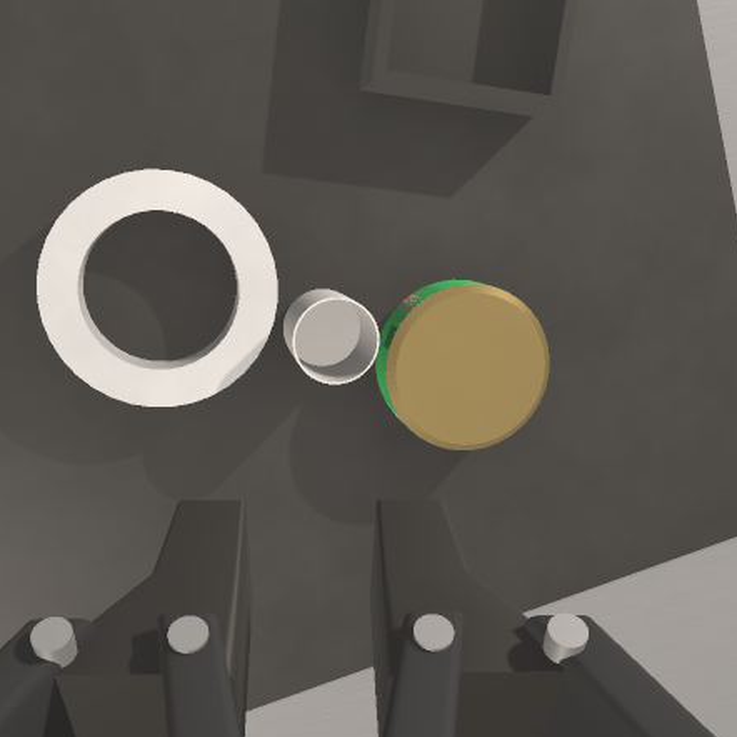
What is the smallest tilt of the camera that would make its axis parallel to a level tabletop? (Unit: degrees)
around 75°
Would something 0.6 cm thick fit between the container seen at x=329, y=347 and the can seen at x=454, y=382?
yes
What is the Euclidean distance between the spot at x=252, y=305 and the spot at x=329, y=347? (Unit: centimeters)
around 5.1 cm
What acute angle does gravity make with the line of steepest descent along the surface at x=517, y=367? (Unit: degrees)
around 90°
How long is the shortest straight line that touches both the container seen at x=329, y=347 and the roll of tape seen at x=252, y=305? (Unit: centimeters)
around 0.7 cm
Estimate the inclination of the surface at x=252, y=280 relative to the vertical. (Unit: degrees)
around 90°
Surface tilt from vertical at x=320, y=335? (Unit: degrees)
around 90°
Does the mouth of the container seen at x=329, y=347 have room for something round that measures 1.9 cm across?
yes
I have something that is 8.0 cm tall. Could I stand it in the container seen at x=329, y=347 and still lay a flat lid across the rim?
no
